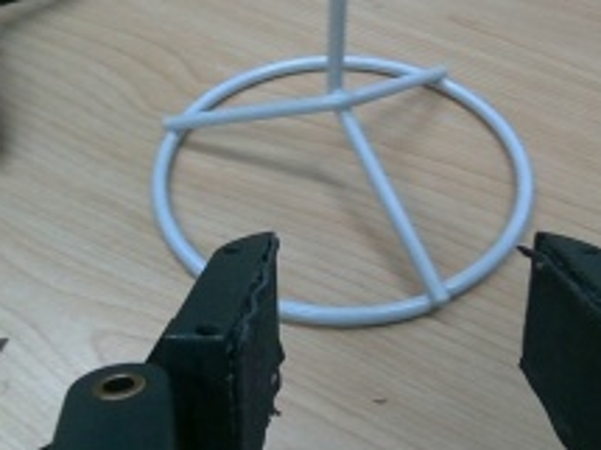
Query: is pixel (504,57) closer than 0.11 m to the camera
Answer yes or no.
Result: No
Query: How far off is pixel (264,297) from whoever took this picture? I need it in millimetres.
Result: 89 mm
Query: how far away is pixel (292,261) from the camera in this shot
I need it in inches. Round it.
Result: 8 in
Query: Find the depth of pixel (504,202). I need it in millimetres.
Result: 211 mm
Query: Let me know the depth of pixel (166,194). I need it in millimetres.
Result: 215 mm
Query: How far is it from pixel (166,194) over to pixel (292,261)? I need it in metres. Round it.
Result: 0.05 m
